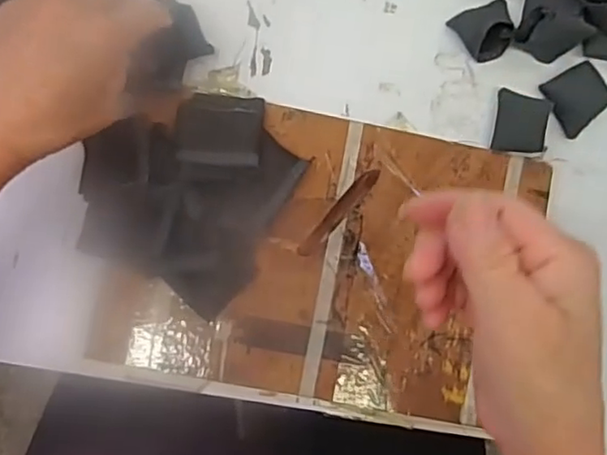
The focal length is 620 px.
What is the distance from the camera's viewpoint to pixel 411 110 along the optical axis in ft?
1.362

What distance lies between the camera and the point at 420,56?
0.421 meters

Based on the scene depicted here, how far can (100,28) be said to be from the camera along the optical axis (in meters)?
0.313

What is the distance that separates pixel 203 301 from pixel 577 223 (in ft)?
0.836

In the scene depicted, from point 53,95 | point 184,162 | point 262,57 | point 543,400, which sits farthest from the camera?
point 262,57

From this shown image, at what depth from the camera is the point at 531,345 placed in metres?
0.229

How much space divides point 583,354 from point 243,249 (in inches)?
8.18

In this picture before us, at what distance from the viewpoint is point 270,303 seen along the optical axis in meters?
0.385

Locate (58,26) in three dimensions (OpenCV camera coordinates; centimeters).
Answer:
(-12.1, -9.9, 30.5)

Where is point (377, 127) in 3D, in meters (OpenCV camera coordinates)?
(0.048, -0.065, 0.401)

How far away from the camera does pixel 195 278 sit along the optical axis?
37.9 cm

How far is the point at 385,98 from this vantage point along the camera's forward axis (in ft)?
1.361

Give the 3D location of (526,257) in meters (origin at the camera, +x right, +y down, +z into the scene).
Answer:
(0.088, 0.012, 0.244)

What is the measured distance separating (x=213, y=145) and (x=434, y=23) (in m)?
0.175

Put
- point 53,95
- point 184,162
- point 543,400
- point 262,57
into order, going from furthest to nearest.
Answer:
point 262,57
point 184,162
point 53,95
point 543,400

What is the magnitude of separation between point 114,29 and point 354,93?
0.535ft

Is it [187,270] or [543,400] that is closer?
[543,400]

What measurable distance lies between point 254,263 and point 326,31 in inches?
6.53

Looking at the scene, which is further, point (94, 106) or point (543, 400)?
point (94, 106)

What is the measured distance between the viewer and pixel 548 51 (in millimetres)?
427

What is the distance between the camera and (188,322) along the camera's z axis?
0.379m

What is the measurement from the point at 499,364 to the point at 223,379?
19.5 cm

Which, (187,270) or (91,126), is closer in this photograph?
(91,126)
